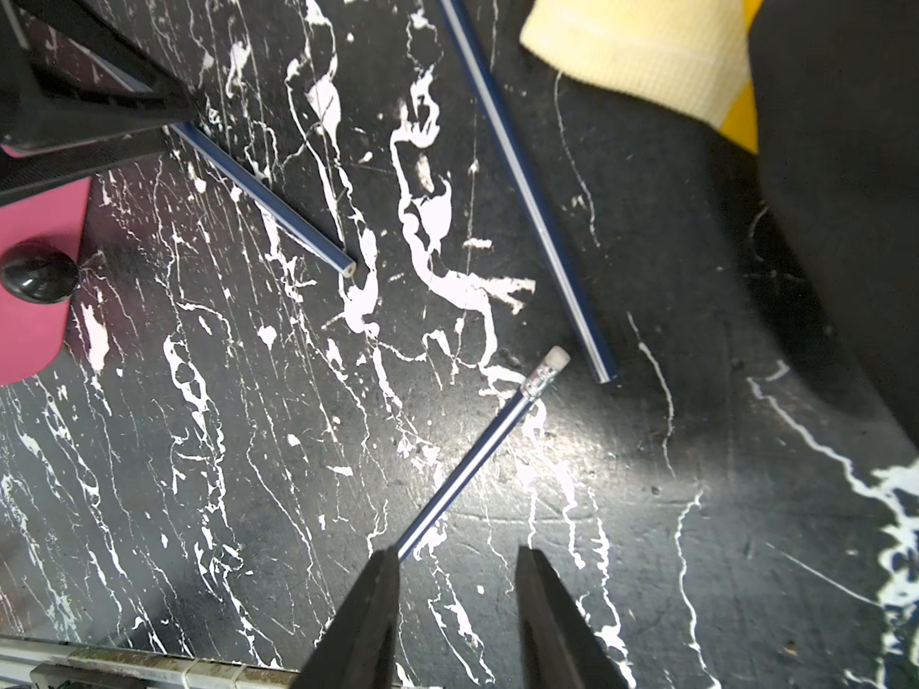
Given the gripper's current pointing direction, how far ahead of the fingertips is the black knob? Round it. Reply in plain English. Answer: 13 centimeters along the approach axis.
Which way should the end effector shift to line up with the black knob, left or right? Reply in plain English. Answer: I'd say left.
